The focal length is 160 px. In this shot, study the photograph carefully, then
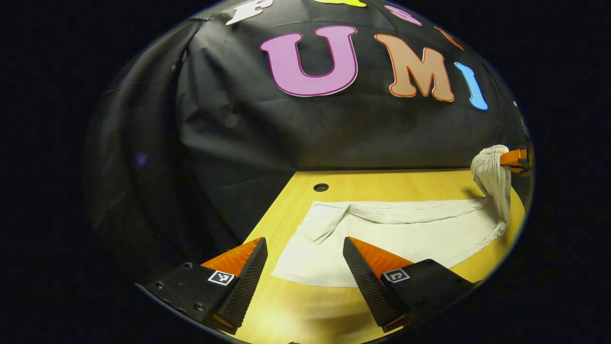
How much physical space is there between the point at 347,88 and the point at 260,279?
1.934 feet

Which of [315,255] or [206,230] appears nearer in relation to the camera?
[315,255]

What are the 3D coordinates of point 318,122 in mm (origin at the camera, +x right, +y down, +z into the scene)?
(43, -198, 475)

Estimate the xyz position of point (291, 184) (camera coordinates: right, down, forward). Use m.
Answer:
(-0.049, 0.039, 0.562)

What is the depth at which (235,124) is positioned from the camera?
50.7cm

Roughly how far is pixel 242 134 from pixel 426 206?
0.673m

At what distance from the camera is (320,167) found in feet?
1.947

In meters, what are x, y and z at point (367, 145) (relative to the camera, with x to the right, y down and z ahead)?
(0.220, -0.118, 0.496)

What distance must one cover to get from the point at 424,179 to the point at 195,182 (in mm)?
939

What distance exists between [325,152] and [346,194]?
191 mm

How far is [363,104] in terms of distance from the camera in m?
0.412

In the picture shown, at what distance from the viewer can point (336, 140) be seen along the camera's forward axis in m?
0.504

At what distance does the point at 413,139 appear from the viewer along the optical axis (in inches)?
17.43

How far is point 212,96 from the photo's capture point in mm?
429

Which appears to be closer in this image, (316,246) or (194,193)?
(316,246)

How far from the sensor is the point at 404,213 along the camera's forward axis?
0.318 meters

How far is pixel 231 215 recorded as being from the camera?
0.652m

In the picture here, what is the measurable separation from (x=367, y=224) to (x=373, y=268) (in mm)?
261

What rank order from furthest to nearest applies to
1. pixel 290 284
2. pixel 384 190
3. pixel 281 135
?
pixel 281 135 > pixel 384 190 > pixel 290 284

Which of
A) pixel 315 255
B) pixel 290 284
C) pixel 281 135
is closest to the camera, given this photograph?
pixel 290 284

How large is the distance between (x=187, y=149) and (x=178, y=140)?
8.0cm

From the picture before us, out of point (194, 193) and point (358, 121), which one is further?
point (194, 193)

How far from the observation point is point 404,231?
0.264 metres
